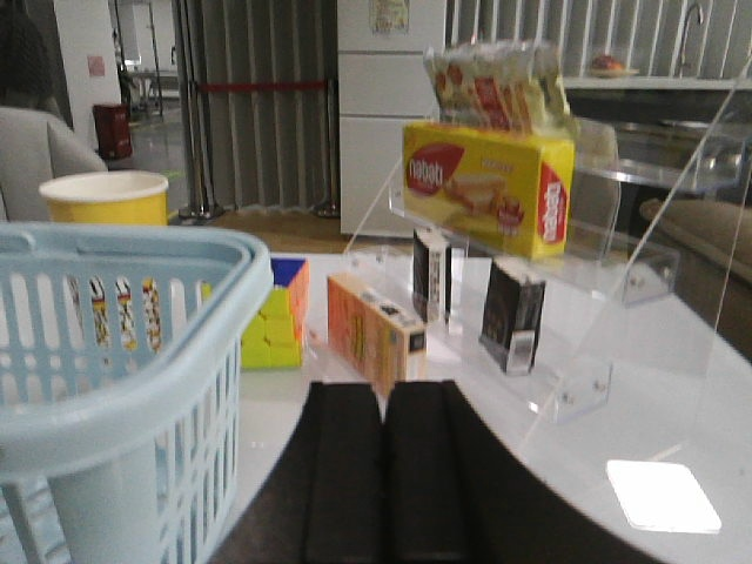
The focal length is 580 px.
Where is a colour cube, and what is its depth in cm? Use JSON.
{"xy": [276, 315], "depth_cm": 57.6}
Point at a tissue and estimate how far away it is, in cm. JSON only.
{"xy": [514, 315], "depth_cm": 43.1}
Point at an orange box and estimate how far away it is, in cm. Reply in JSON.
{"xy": [374, 330], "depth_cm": 53.7}
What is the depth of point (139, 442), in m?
0.218
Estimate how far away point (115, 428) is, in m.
0.210
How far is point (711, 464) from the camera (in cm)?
46.6
